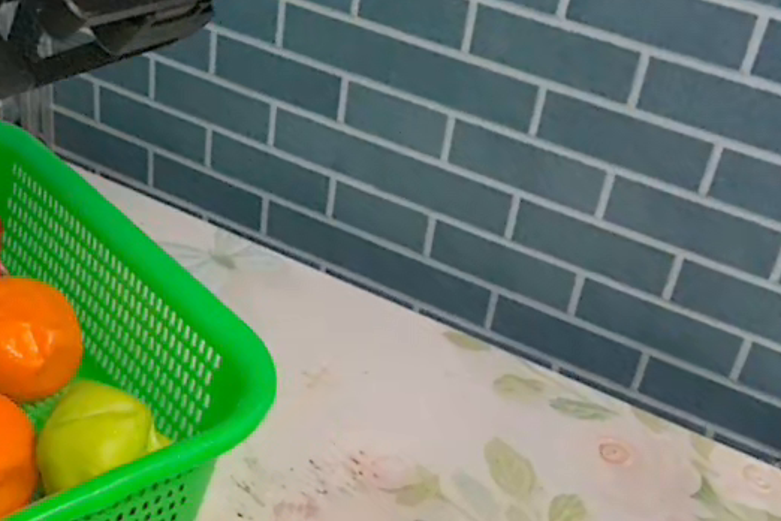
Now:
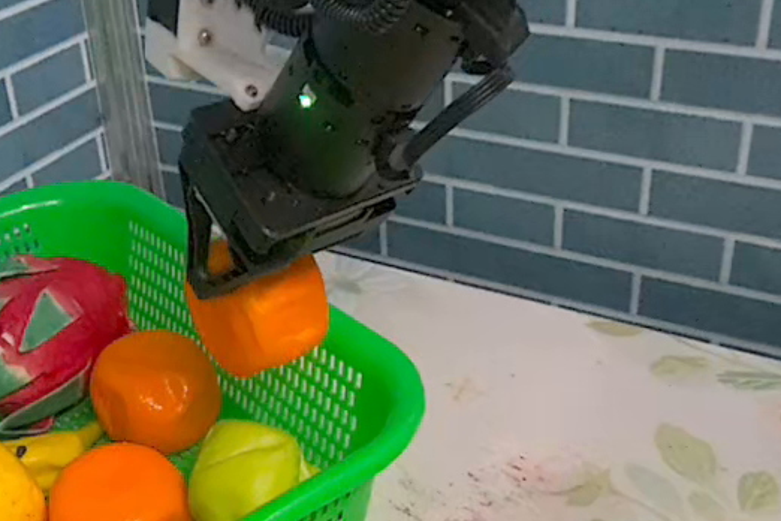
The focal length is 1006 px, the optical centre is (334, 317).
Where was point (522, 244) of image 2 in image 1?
[394, 247]
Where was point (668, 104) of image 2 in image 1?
[543, 141]
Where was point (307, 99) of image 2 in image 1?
moved
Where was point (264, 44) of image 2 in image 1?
moved
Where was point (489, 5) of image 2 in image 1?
moved
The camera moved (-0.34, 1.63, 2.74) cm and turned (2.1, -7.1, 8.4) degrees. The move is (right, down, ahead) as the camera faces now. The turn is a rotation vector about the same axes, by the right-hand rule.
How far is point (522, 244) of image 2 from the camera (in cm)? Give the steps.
Same point in image 1: (394, 247)
Lens distortion: small
With the camera's turn undone = (394, 247) rotated by (-2.1, 7.1, -8.4) degrees = (512, 266)
Parallax in y = 266 - 244 = 22 px
Pixels from centre = 266 - 317 = -51 px
Depth = (focal length × move down - pixels from centre × move ahead) / parallax = (1006 × 1.63 - (-51) × 2.74) / 22 = (1639.78 - (-139.74)) / 22 = 1779.52 / 22 = 80.9 cm
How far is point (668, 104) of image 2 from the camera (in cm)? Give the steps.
Same point in image 1: (543, 141)
Lens distortion: small, but non-square pixels can throw off triangulation
Depth ≈ 69.4 cm
